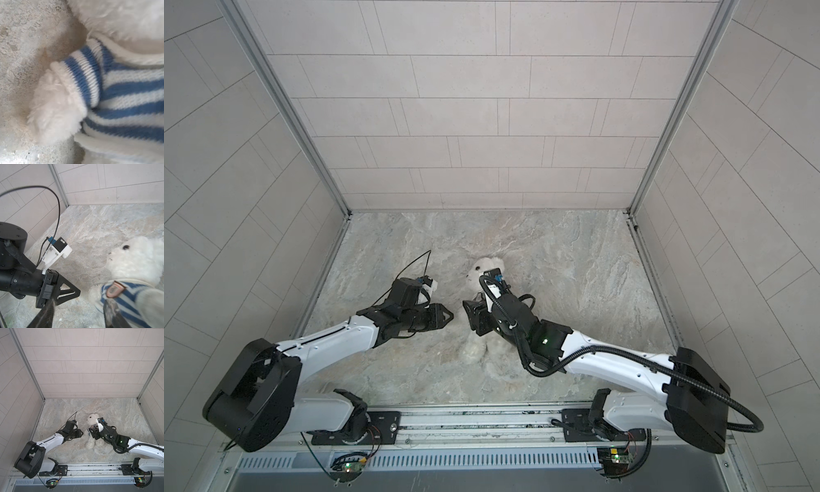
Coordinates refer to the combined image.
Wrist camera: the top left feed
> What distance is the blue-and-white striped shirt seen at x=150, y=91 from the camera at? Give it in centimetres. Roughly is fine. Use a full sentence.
The blue-and-white striped shirt seen at x=150, y=91 lies at roughly 12 cm from the camera.
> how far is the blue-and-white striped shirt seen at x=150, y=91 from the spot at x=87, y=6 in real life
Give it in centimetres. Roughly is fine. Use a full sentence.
The straight-line distance between the spot at x=87, y=6 and the blue-and-white striped shirt seen at x=150, y=91 is 7 cm.
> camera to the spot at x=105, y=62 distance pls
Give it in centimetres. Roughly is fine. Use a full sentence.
The spot at x=105, y=62 has a depth from the camera of 14 cm.
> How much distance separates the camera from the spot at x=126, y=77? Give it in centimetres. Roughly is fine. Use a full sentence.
Seen from the camera, the spot at x=126, y=77 lies at a depth of 13 cm.
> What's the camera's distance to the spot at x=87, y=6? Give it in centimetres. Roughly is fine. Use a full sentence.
Relative to the camera, the spot at x=87, y=6 sits at a depth of 14 cm.
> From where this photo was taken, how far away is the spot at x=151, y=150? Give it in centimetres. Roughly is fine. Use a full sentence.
The z-distance from the camera to the spot at x=151, y=150 is 12 cm.
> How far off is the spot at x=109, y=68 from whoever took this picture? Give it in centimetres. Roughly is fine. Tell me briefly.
The depth of the spot at x=109, y=68 is 13 cm.
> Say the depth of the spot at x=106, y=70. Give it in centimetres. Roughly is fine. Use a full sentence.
The spot at x=106, y=70 has a depth from the camera of 13 cm.
